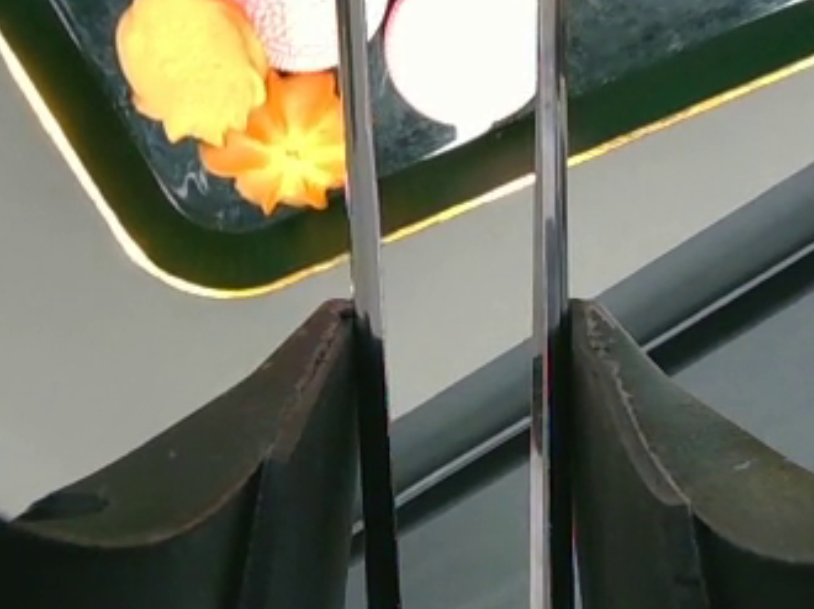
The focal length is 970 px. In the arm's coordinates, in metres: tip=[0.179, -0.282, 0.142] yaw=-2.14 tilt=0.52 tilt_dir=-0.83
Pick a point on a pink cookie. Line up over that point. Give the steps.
Pink cookie: pixel (462, 45)
Going straight down, the gripper lands at: (402, 105)
Error right in the image ~ 0.016 m
Error up in the image ~ 0.018 m
Image right, in the arm's axes = (cos(yaw), sin(yaw)) = (cos(-2.14), sin(-2.14)) = (-0.539, -0.842)
Image up, in the arm's axes = (-sin(yaw), cos(yaw)) = (0.842, -0.539)
Move = error right * image right + error up * image up = 0.016 * (-0.539, -0.842) + 0.018 * (0.842, -0.539) = (0.007, -0.023) m
New position = tip + move = (0.179, -0.282) + (0.007, -0.023) = (0.186, -0.305) m
Distance to move = sqrt(0.007**2 + (-0.023)**2) = 0.024 m
Lined up before the move (within 0.02 m)? 0.024 >= 0.02, so no
